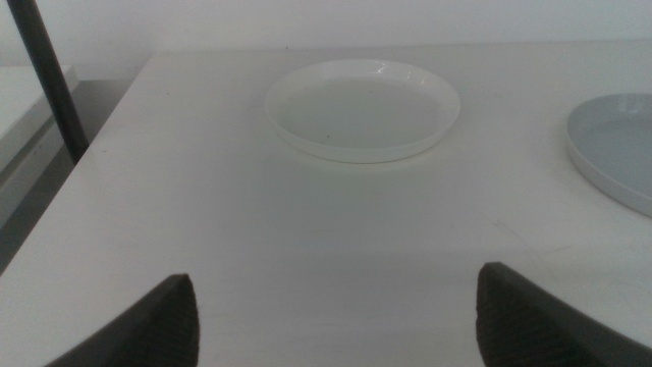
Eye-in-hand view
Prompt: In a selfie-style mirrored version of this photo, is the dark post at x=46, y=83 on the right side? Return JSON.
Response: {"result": "yes"}

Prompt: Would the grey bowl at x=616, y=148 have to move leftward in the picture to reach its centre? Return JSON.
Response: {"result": "yes"}

